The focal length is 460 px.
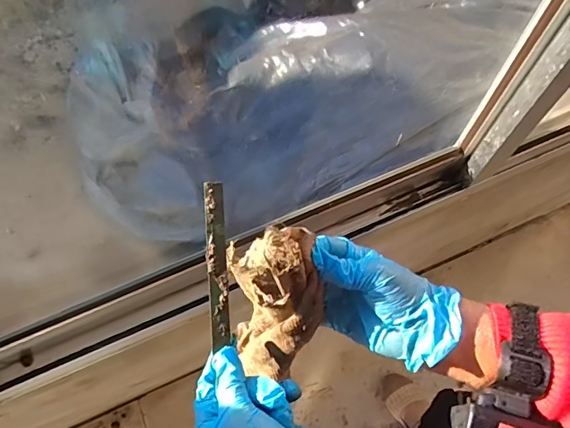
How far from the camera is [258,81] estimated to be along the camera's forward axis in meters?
1.334

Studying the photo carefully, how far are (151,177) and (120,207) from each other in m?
0.142

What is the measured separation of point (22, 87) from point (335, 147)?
1.227m

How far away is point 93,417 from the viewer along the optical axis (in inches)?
45.08

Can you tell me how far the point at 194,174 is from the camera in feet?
4.478

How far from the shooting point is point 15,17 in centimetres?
179.6

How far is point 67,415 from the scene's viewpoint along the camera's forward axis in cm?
107.9

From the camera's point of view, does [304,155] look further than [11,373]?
Yes

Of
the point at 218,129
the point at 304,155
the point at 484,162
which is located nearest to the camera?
the point at 484,162

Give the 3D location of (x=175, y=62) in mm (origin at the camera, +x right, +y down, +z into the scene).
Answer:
(-382, -525, 1595)

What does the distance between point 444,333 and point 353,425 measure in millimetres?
901

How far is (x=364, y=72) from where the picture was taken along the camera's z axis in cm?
118.6

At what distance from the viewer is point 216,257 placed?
368 mm

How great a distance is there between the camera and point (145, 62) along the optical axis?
5.316 feet

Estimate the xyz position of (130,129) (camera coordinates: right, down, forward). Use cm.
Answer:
(-51.3, -28.1, 152.4)

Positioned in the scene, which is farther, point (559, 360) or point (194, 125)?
point (194, 125)

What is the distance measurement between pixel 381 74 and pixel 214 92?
54.5 centimetres

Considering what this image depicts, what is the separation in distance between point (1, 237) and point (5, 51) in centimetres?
76.3

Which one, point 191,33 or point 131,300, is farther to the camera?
point 191,33

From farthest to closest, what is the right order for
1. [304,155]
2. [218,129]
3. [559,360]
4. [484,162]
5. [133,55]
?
[133,55] > [218,129] > [304,155] > [484,162] > [559,360]

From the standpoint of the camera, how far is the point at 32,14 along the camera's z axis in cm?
179.4

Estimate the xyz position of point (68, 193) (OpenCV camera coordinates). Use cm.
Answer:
(-70.8, -6.6, 149.7)

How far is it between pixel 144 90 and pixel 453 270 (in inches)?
45.09
